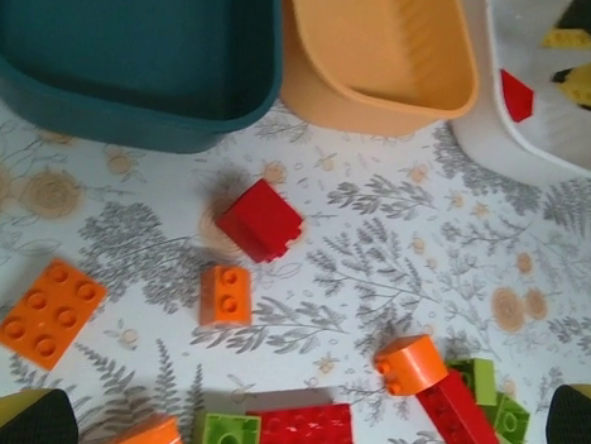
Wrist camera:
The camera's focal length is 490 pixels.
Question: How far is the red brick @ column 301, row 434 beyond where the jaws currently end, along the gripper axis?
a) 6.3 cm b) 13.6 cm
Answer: b

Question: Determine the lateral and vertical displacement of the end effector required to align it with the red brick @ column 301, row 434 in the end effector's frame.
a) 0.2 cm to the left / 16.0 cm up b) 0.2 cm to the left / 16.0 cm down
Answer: b

